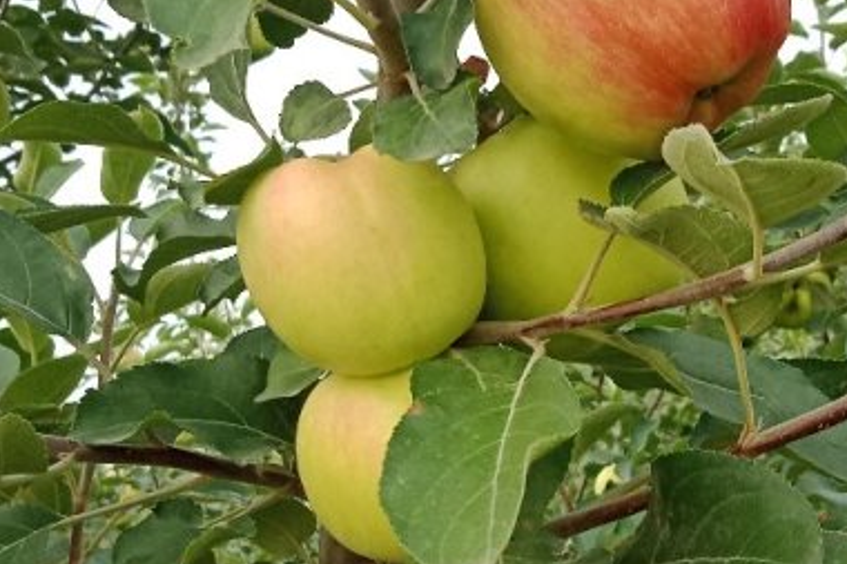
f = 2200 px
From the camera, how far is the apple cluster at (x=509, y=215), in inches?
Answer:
21.9 in.
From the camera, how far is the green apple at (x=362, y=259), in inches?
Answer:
20.8 in.
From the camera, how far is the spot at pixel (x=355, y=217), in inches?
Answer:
20.7 in.
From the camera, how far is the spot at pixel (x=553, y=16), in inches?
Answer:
20.4 in.
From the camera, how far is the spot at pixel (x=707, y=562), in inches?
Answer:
21.3 in.
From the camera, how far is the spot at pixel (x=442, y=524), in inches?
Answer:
18.5 in.
